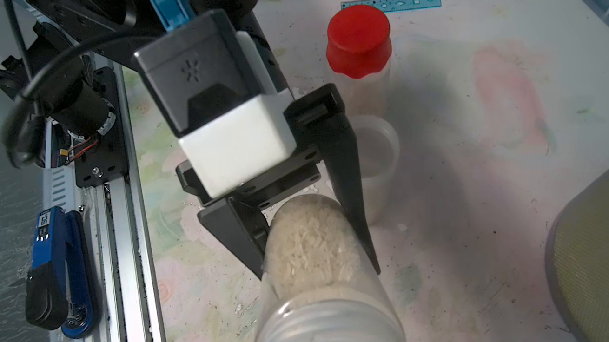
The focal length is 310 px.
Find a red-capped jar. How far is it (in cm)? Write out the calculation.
Position in the image: (359, 41)
Opposite edges: (327, 58), (389, 61)
Span in pixels = √((389 − 327)² + (61 − 58)²) = 62 px
Physical span ≈ 6.8 cm
Depth = focal length × physical span / span in pixels = 310 × 6.8 / 62 = 34.0 cm
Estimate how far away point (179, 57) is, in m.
0.091
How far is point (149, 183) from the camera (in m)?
0.440
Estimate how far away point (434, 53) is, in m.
0.481
